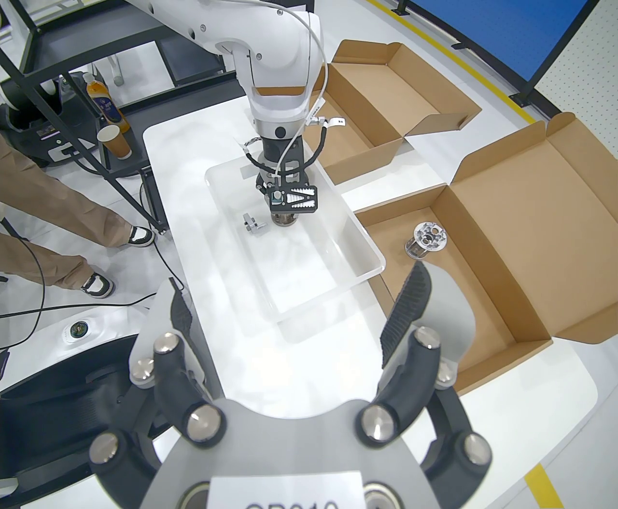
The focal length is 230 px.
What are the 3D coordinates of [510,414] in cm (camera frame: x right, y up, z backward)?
(34.2, -26.4, -34.8)

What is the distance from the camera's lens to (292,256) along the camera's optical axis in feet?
1.462

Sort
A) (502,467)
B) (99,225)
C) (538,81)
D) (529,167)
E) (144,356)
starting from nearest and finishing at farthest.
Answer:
(144,356), (502,467), (529,167), (99,225), (538,81)

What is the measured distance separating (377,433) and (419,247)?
422 millimetres

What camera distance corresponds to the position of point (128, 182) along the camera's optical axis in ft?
4.049

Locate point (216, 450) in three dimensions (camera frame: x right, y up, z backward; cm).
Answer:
(-2.0, -4.6, -5.3)

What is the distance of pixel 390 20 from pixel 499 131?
154.5 cm

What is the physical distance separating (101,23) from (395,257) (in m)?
0.947

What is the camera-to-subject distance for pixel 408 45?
5.926 feet

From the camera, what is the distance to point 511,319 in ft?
1.280

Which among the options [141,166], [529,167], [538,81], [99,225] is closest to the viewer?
[529,167]

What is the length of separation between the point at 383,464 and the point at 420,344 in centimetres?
3.6

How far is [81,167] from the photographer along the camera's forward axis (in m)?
1.247

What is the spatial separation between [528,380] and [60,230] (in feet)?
6.061

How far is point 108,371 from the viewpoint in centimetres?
65.6

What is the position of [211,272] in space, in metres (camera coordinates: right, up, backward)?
(-0.168, -0.038, -0.429)

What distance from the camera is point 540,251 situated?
14.19 inches

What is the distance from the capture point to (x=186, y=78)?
142.8 centimetres

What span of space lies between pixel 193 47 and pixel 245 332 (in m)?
2.122

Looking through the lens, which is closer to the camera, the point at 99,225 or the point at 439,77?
the point at 439,77

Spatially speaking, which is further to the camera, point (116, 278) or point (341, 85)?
point (116, 278)

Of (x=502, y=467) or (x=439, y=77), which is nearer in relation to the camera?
(x=502, y=467)

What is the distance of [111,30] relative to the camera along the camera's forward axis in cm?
50.8
